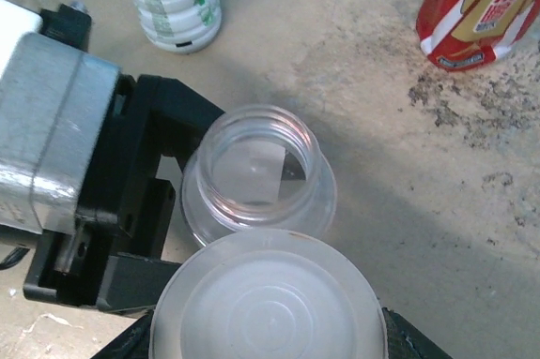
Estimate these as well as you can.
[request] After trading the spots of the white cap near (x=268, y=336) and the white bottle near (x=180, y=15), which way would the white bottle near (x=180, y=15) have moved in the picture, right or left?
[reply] right
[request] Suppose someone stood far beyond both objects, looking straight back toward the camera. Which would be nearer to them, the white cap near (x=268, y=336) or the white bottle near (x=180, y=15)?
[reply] the white bottle
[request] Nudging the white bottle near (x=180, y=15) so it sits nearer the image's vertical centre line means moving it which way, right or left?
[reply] right
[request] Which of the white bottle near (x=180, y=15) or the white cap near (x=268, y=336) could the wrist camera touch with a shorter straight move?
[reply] the white cap
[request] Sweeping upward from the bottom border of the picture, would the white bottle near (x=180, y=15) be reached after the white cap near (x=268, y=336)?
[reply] yes
